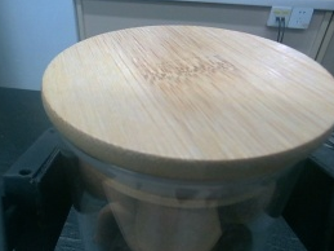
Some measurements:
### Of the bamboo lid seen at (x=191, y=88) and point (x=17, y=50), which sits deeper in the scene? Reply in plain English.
I think point (x=17, y=50).

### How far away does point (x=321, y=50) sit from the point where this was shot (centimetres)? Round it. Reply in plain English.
I'd say 139 centimeters.

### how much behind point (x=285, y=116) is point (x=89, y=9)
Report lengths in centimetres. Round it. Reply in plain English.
Looks like 135 centimeters.

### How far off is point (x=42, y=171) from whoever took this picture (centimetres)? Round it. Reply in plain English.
Point (x=42, y=171) sits about 7 centimeters away.

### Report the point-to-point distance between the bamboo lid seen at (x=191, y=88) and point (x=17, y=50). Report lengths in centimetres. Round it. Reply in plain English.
Roughly 176 centimeters in a straight line.

